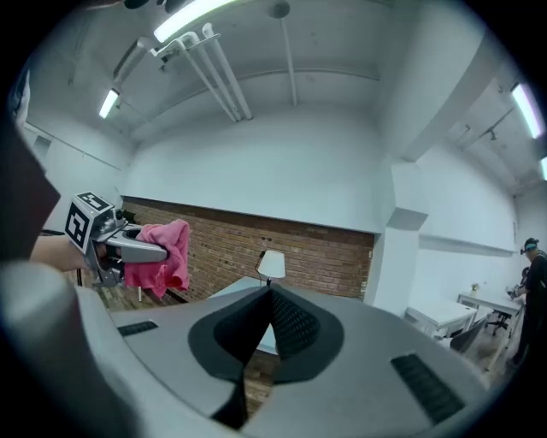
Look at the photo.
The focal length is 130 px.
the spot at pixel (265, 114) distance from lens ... 1.434 meters.
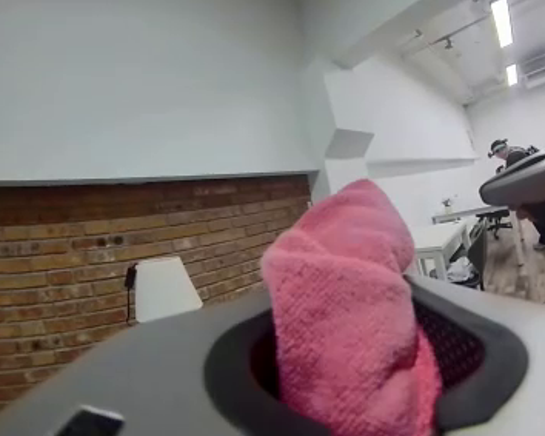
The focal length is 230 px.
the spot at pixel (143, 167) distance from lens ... 0.902 meters.
